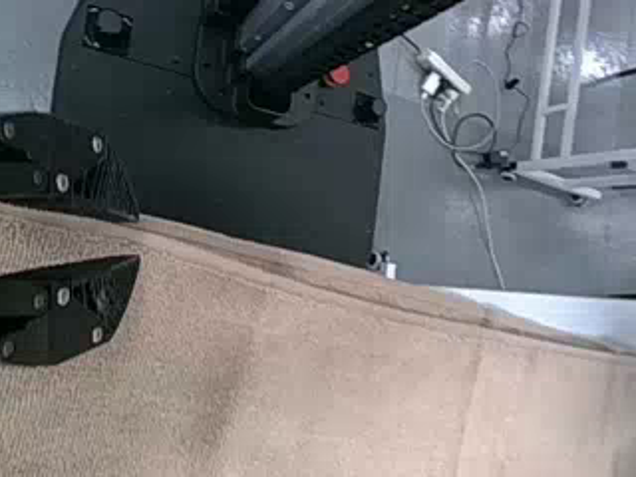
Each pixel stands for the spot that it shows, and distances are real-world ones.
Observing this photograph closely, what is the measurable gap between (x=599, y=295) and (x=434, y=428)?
1.915 meters

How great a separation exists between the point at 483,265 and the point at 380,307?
1347mm

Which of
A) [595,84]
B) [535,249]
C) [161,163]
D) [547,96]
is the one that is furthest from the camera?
[595,84]

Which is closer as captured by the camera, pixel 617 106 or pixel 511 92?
pixel 511 92

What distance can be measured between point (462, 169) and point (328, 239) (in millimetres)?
824

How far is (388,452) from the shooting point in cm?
30.6

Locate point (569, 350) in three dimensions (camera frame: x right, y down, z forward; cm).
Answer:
(22.5, 10.2, 40.6)

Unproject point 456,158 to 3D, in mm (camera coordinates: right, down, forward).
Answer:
(448, -264, 1450)

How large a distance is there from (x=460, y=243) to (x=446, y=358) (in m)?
1.204

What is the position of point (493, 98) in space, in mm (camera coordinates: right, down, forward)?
(605, -486, 1538)

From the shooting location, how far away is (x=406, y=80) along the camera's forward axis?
52.59 inches

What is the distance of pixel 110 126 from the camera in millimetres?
622

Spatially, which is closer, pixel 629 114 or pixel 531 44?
pixel 531 44

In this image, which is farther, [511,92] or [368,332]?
[511,92]

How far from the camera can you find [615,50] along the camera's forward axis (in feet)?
6.450

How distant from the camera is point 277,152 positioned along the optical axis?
0.761m

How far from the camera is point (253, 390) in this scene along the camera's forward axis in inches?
9.83

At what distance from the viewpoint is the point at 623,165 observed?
1273 mm

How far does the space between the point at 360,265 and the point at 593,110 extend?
1.593 metres

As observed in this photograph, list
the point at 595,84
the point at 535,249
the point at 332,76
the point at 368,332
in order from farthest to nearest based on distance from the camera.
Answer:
the point at 595,84 > the point at 535,249 > the point at 332,76 > the point at 368,332

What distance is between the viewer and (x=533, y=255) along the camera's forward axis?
167.1cm

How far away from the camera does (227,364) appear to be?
0.790 ft

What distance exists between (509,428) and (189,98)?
614 millimetres
